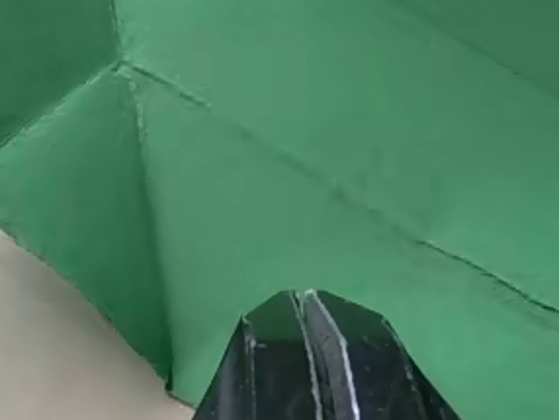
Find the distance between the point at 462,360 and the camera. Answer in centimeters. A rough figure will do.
10 cm
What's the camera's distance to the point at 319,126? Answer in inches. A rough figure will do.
5 in
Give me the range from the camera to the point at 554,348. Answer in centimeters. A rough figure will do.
10 cm
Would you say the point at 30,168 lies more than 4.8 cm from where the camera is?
yes
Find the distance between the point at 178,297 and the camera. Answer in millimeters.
99 mm
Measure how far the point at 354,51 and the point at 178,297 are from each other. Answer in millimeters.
51 mm
